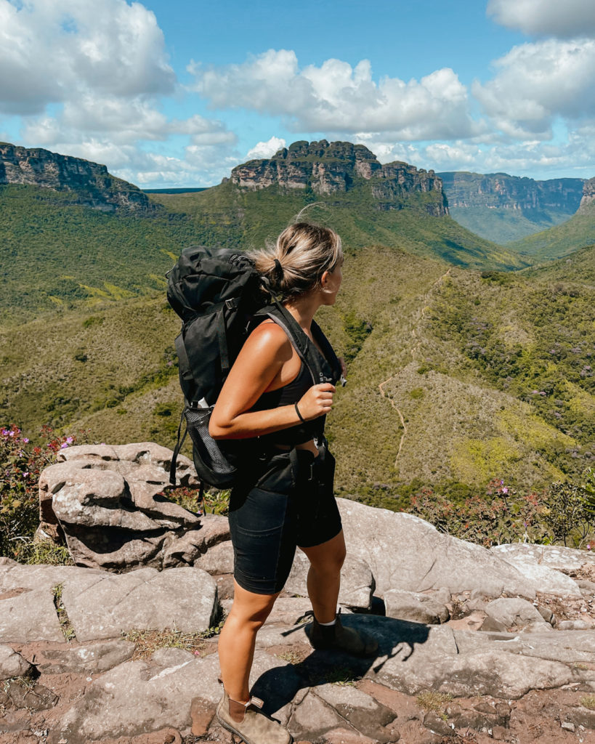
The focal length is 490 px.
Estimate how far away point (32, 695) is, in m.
2.79
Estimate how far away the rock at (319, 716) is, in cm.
262.5
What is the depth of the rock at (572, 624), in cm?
444.1
